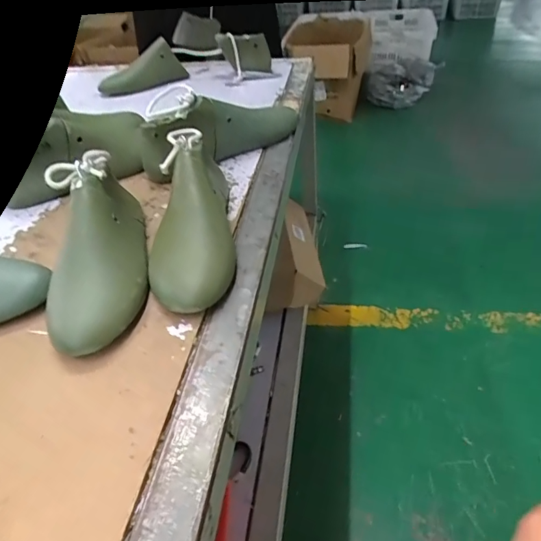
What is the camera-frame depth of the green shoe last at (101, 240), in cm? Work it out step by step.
Edges: (90, 149), (92, 353)
Actual span across the view ≈ 19.1 cm
Span in the image = sqrt((92 - 90)^2 + (353 - 149)^2) = 204 px
Focal length ≈ 460 px
Distance = focal length * actual span / span in the image = 460 * 19.1 / 204 = 43.1 cm
